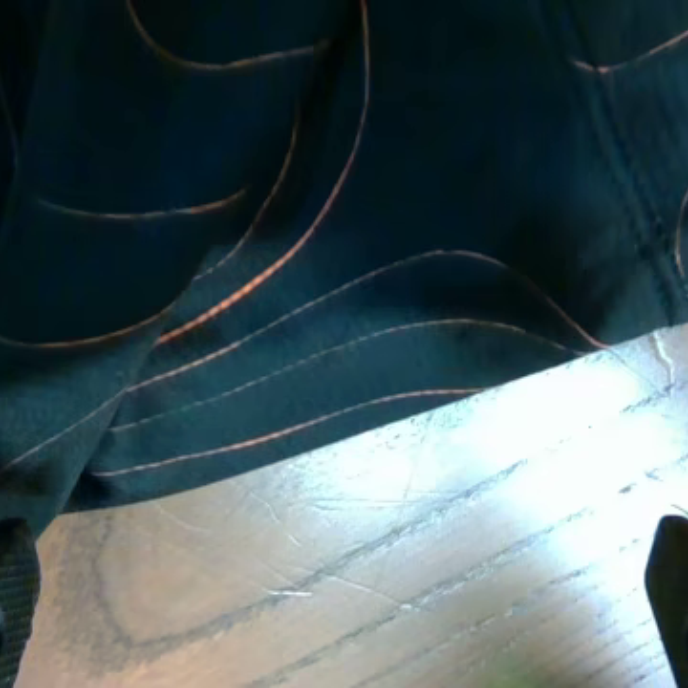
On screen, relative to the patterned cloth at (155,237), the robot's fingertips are lower.
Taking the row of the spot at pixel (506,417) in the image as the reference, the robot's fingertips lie below it.
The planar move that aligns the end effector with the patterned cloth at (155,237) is 0.023 metres left and 0.050 metres up.
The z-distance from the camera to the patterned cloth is 0.080 metres.
